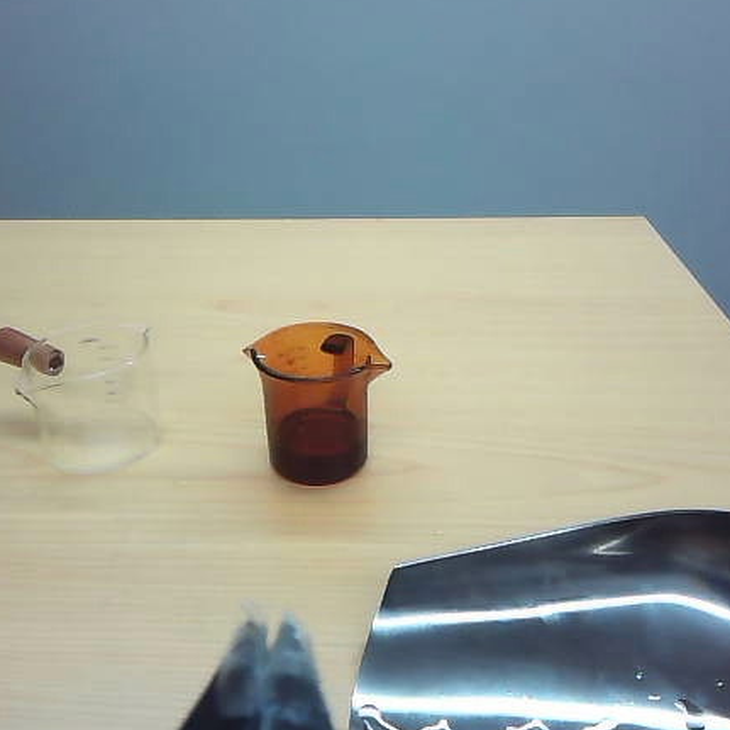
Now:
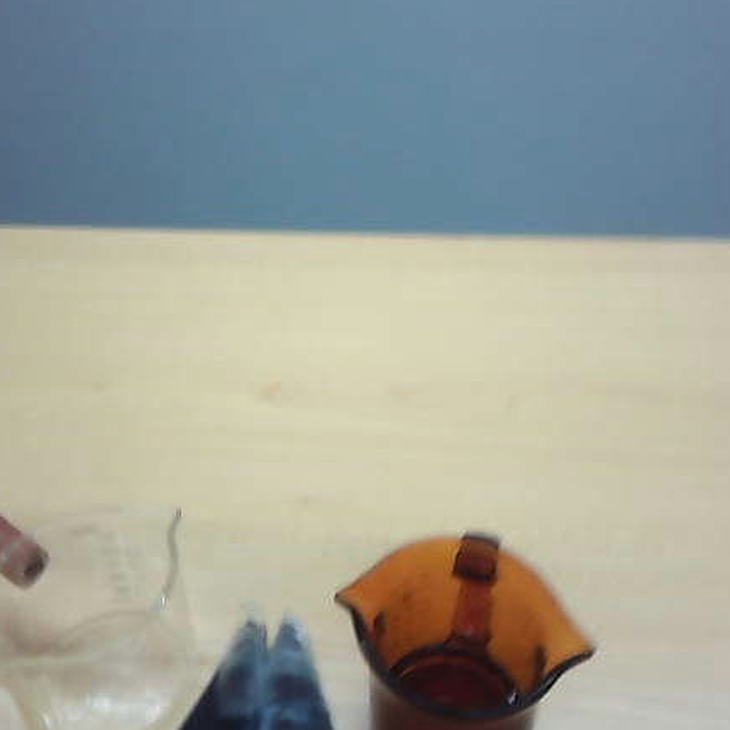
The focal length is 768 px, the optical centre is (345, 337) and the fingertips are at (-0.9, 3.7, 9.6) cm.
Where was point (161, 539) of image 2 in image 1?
[138, 340]
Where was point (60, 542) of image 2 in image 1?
[71, 348]
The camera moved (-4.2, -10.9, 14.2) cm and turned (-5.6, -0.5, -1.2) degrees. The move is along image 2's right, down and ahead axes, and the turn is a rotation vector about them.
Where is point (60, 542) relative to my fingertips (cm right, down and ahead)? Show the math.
Match in image 1: (71, 348)
Lens distortion: small
Without the rotation = (71, 348) rotated by (5.6, 0.5, 1.2) degrees = (78, 267)
Disparity in y = 267 - 542 = -275 px
Pixels from centre = 267 - 337 = -70 px
Depth = (focal length × move down - pixels from centre × move ahead) / disparity = (768 × (-10.9) - (-70) × 14.2) / (-275) = (-8371.2 - (-994)) / (-275) = -7377.2 / (-275) = 26.8 cm
Right of the camera = (x - centre x) × depth / focal length = (60 - 345) × 26.8 / 768 = -9.9 cm
Down from the camera = (y - centre y) × depth / focal length = (542 - 337) × 26.8 / 768 = 7.2 cm
Offset = (right, down, depth) - fingertips = (-9.9, 7.2, 26.8) - (-0.9, 3.7, 9.6) = (-9.0, 3.5, 17.2) cm
If I closed now, would that point be between the fingertips? no
